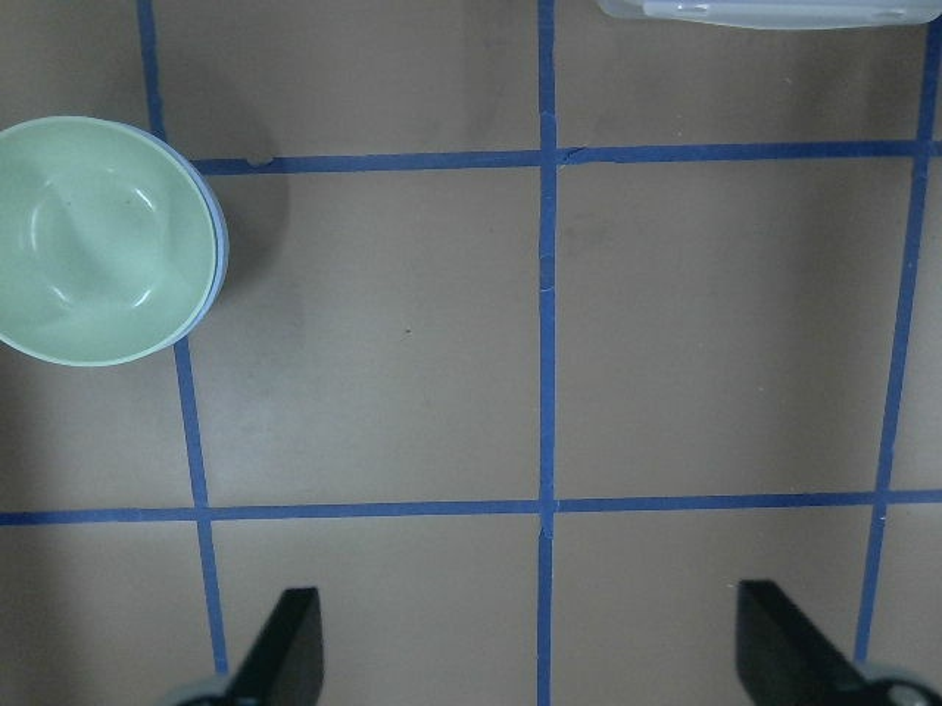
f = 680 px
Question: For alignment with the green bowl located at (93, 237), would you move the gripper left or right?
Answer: left

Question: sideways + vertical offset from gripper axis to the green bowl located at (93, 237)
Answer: left 249 millimetres and up 100 millimetres

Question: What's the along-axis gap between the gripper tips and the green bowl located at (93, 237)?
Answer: ~277 millimetres

